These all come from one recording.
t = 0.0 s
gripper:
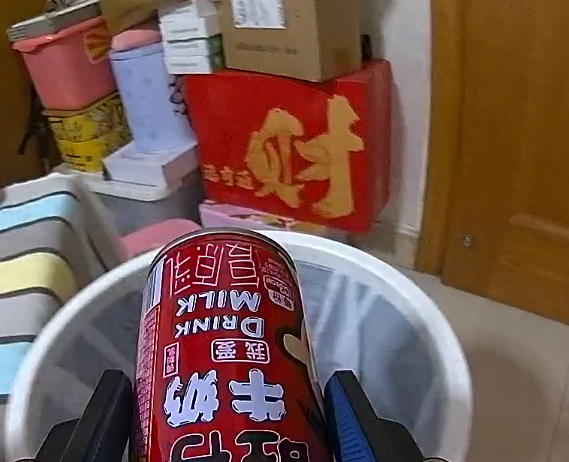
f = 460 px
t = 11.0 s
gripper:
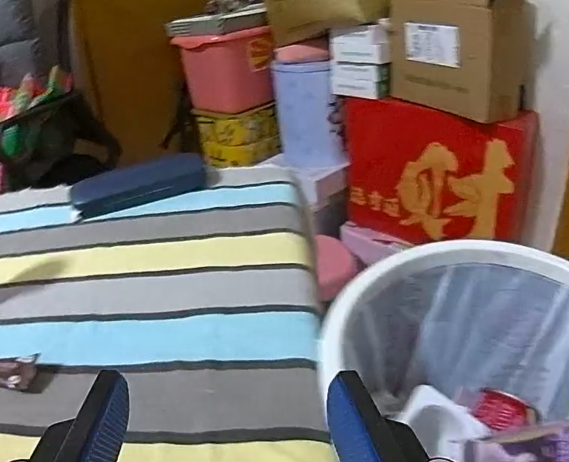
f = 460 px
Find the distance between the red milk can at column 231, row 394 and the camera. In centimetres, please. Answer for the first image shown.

8.9 centimeters

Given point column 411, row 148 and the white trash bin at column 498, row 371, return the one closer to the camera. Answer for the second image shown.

the white trash bin at column 498, row 371

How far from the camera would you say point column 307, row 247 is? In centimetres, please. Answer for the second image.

36.6 centimeters

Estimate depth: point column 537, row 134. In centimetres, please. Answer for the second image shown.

83.0 centimeters

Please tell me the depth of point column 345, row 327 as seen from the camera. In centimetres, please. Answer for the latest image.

26.4 centimeters

